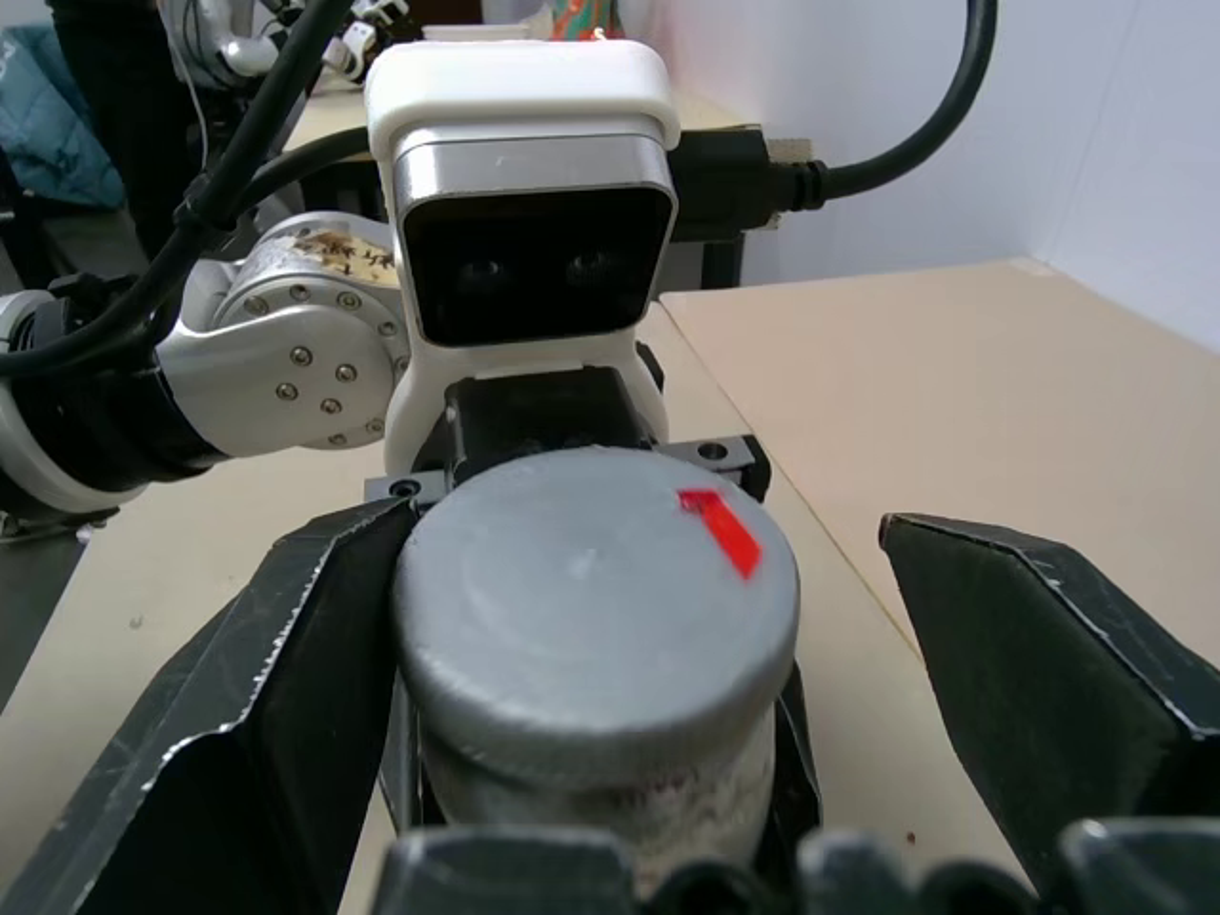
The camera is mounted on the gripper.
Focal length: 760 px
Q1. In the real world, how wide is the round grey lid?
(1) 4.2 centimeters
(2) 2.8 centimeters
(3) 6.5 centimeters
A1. 1

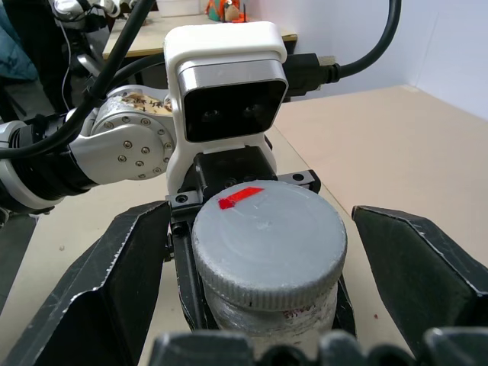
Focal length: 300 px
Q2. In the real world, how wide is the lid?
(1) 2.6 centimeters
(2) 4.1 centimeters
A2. 2

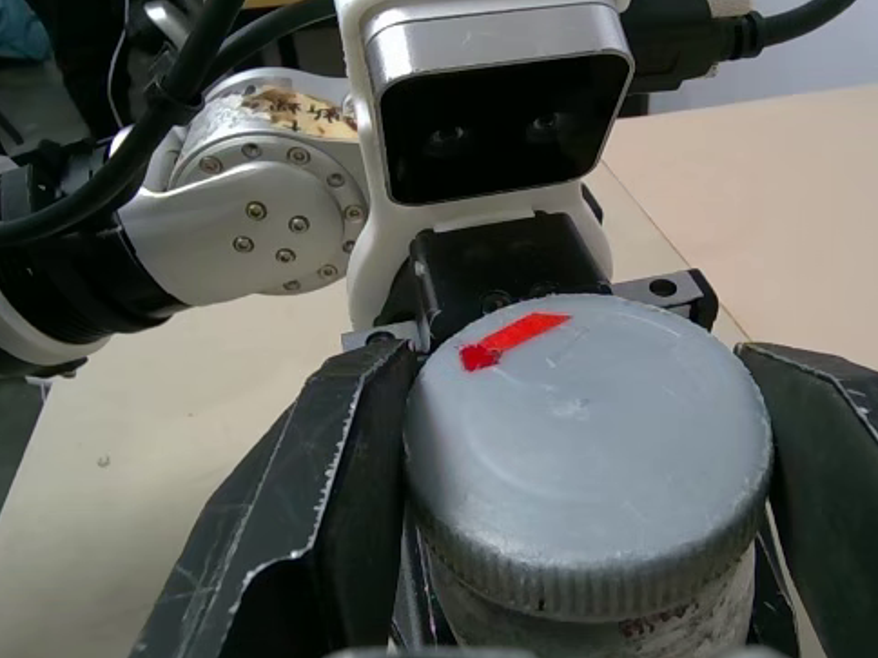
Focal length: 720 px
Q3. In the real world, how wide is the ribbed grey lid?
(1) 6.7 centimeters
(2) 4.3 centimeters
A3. 2

